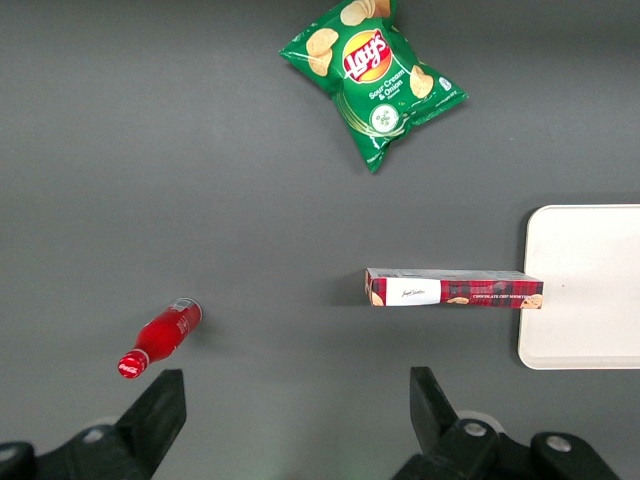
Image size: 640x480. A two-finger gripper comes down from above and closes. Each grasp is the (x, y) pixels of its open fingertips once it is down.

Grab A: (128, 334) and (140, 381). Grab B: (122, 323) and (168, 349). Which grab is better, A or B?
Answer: A

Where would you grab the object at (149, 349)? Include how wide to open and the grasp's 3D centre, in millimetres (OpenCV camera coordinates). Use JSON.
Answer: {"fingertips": [[129, 339], [159, 368]], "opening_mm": 50, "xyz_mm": [-215, 131, 466]}

